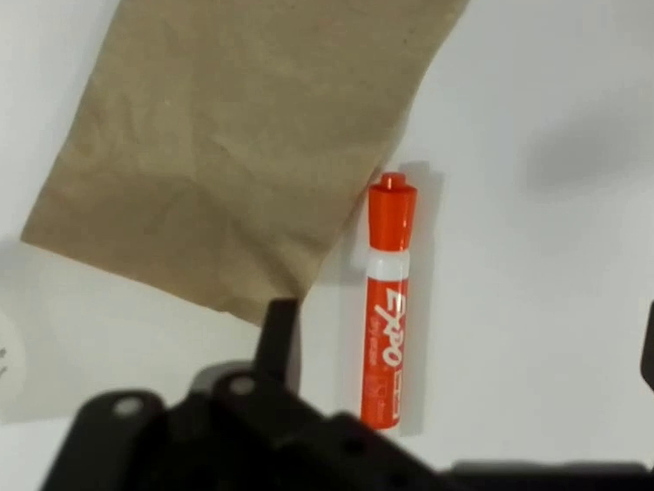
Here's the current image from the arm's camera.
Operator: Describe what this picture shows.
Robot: A red Expo dry erase marker and a piece of brown paper lie on a white surface, with parts of a black gripper visible along the bottom and right edges.
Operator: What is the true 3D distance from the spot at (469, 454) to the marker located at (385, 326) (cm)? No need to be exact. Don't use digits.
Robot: Eight centimetres
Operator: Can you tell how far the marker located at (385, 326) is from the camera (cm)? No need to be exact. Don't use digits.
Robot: Twenty-five centimetres
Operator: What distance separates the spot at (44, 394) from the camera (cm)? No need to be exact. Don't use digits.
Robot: Twenty-seven centimetres
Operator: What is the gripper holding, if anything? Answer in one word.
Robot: Nothing
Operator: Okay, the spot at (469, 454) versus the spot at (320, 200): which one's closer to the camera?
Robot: The spot at (320, 200)
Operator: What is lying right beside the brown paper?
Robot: A red Expo marker is lying next to the brown paper.
